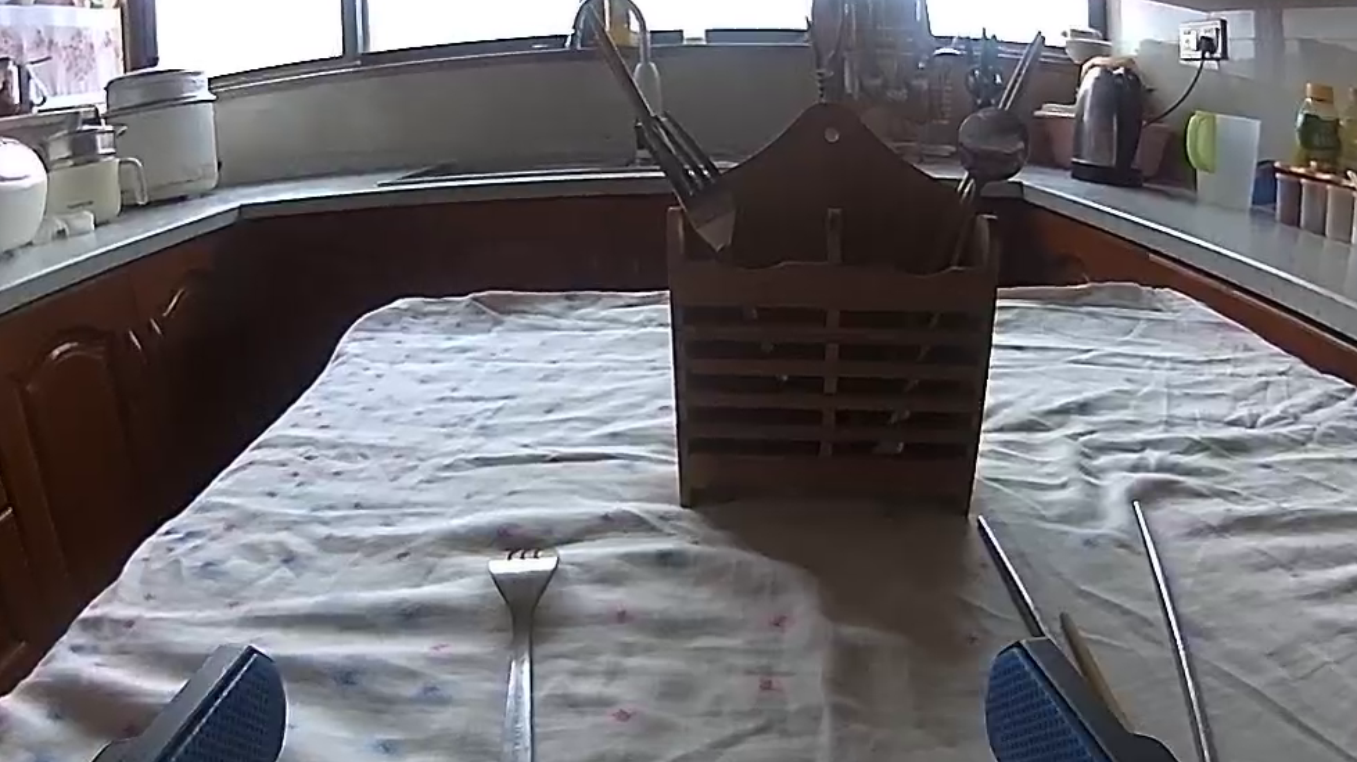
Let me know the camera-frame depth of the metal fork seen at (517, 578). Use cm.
33 cm
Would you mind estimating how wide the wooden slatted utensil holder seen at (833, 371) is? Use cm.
14 cm
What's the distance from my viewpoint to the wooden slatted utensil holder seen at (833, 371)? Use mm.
371 mm
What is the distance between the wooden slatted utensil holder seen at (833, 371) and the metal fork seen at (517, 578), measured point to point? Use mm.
163 mm
